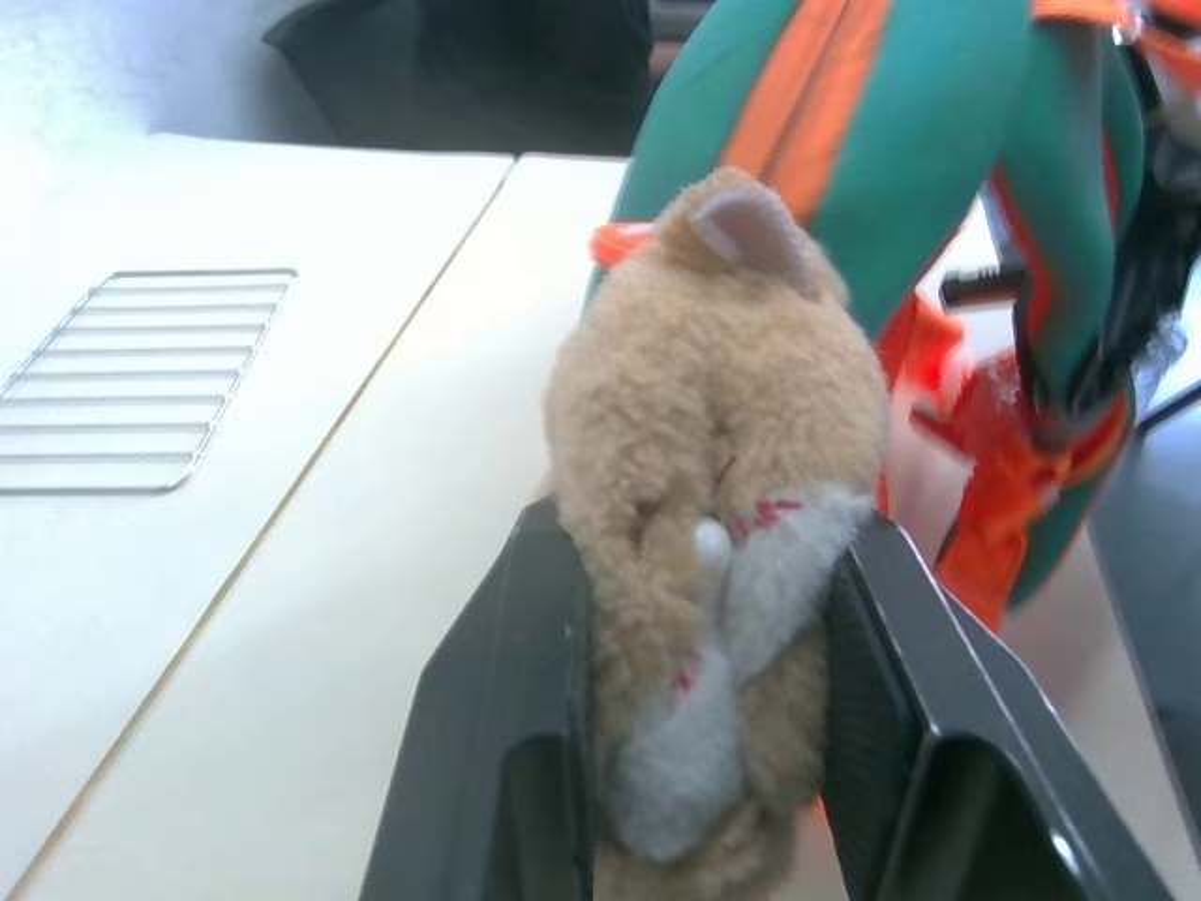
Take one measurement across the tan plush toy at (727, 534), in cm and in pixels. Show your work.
Real size ≈ 2.8 cm
Opposite edges: (567, 534), (856, 534)
Size in pixels = 856 - 567 = 289 px
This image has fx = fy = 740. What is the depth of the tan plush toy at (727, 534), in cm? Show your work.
Distance from the camera = focal length × real size / size in pixels = 740 × 2.8 / 289 = 7.2 cm
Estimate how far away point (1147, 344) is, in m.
0.246
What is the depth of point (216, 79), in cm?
82.4
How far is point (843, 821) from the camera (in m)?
0.068
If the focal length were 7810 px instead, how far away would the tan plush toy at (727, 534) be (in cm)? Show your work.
Distance from the camera = focal length × real size / size in pixels = 7810 × 2.8 / 289 = 75.7 cm
